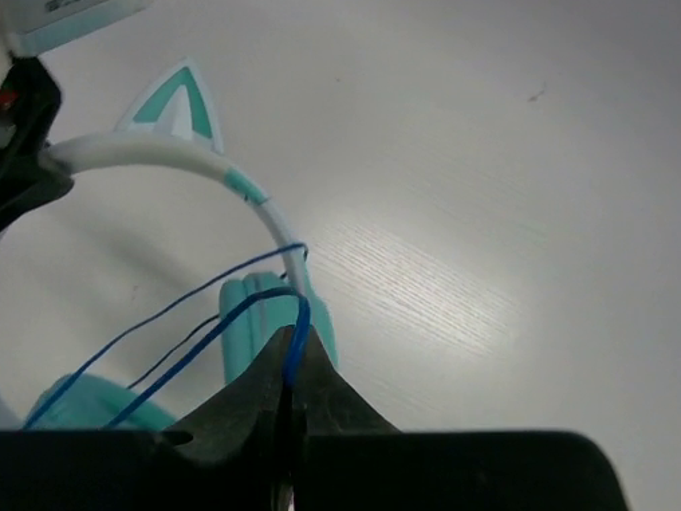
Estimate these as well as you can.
The depth of the spot at pixel [157, 232] is 16 inches.
The distance between the lens and the spot at pixel [216, 128] is 10 inches.
The distance from the camera to the spot at pixel [499, 154] comes out to 18 inches.
